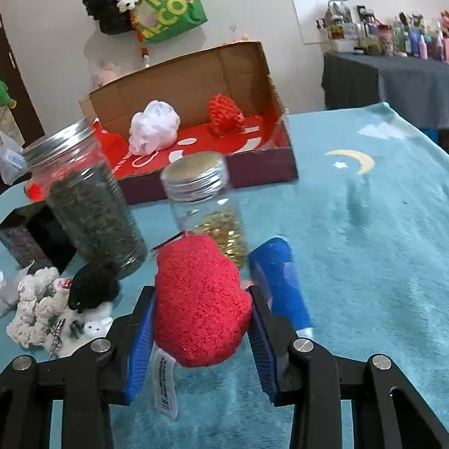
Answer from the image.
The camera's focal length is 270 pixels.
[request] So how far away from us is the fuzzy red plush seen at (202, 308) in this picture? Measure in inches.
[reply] approximately 4 inches
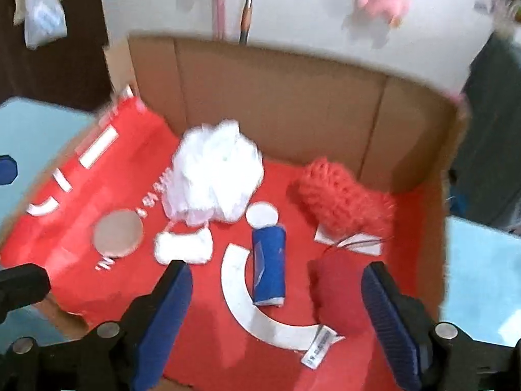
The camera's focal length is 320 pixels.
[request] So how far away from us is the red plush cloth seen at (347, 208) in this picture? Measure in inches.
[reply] approximately 11 inches
